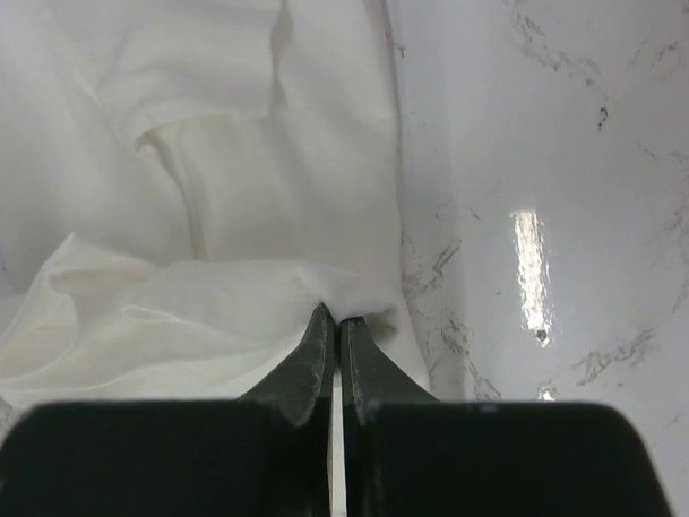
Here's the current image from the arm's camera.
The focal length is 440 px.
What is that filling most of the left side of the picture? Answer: It is a piece of folded, rumpled cloth.
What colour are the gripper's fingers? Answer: The gripper's fingers are black.
Say the depth of the fabric at (325,291). (in meters) Round it. Answer: From the lens, the fabric at (325,291) is about 0.14 m away.
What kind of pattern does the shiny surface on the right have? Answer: Grey marble-like veining
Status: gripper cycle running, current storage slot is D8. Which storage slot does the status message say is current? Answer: Slot D8
For this image, determine the depth of the spot at pixel (499,203). (in meters) Round it. Answer: The distance from the camera to the spot at pixel (499,203) is 0.19 m.
Range to the spot at pixel (112,45) (meters)? Round it. Answer: The range from the camera to the spot at pixel (112,45) is 0.20 m.
